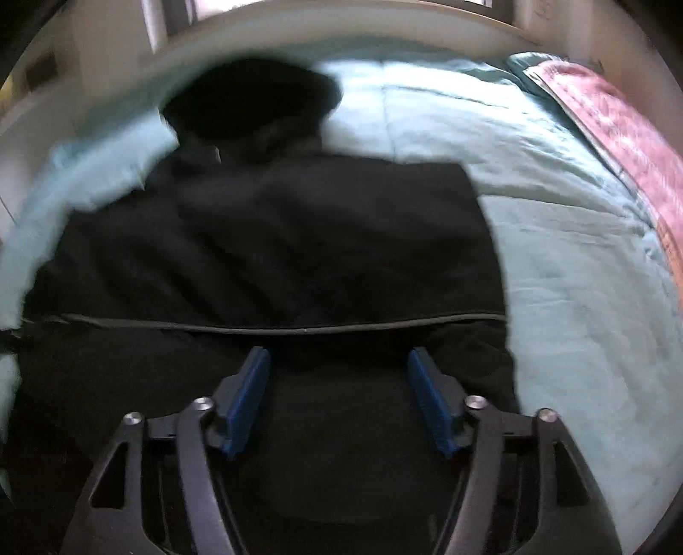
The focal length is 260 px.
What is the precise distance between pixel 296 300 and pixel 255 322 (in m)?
0.026

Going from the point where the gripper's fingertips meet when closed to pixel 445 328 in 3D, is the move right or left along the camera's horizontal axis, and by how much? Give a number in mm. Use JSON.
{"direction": "right", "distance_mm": 54}

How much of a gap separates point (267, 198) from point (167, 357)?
12.0 centimetres

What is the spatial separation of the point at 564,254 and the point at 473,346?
6.52 inches

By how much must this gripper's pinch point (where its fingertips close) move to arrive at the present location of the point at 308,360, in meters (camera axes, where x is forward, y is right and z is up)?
(0.007, -0.019, -0.003)

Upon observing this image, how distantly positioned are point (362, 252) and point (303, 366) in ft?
0.236

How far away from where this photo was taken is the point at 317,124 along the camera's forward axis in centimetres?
27.1

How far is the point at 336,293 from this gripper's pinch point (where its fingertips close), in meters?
0.037

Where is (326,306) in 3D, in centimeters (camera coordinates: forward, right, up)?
(14.3, -0.8, -1.1)

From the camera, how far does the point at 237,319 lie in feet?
0.458

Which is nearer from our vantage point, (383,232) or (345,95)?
(383,232)

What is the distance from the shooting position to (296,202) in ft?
0.545

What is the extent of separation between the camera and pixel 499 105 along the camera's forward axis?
0.375 meters

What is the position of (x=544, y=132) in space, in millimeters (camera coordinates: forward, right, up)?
(319, 375, 283)

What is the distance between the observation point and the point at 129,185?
0.977 ft

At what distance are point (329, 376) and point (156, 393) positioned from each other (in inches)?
3.71

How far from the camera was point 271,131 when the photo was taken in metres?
0.267

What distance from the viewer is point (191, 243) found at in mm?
157

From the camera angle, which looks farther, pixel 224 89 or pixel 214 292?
pixel 224 89

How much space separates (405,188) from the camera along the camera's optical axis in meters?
0.179

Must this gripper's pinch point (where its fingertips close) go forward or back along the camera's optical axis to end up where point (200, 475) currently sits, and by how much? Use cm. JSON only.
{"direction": "back", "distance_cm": 8.5}

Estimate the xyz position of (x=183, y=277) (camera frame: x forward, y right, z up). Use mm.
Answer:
(146, -100, 5)

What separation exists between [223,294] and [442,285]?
0.419 ft

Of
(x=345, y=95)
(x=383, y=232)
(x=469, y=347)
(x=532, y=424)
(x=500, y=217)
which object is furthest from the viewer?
(x=345, y=95)

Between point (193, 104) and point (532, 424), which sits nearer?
point (532, 424)

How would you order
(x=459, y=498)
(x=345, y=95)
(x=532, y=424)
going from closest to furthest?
(x=459, y=498), (x=532, y=424), (x=345, y=95)

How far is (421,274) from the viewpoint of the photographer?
148 millimetres
